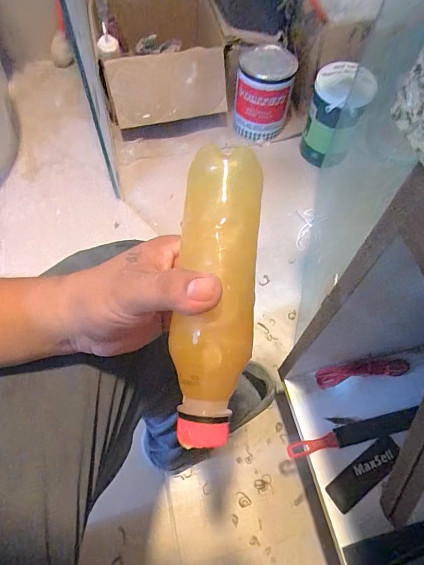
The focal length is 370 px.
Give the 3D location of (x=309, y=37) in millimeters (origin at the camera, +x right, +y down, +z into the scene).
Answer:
(277, -695, 1039)

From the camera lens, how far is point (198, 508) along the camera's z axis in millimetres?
666

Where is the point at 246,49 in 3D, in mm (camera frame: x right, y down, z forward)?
(100, -666, 1049)

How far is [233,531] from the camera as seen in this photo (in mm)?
653

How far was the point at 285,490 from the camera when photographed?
683mm

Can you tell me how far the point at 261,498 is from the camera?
2.222 ft

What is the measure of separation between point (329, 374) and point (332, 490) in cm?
17.0

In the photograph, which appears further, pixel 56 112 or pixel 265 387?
pixel 56 112

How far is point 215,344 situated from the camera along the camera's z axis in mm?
204

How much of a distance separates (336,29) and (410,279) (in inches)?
33.96

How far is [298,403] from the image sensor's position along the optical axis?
0.608m

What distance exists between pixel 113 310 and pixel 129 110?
3.374 feet

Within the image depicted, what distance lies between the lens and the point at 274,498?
0.678 m

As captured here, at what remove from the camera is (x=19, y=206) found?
101.8 centimetres

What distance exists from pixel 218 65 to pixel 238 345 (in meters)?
1.070

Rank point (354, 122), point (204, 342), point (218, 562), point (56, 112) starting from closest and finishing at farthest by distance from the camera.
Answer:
point (204, 342) → point (218, 562) → point (354, 122) → point (56, 112)

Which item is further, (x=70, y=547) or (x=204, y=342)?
(x=70, y=547)

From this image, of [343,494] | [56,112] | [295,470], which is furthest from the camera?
[56,112]

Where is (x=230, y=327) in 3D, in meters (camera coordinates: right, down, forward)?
(0.010, 0.025, 0.205)

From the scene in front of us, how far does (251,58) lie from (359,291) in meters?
0.826

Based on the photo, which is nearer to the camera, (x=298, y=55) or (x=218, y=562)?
(x=218, y=562)

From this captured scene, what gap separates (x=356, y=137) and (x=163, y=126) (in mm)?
560

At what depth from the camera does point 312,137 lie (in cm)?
106.1
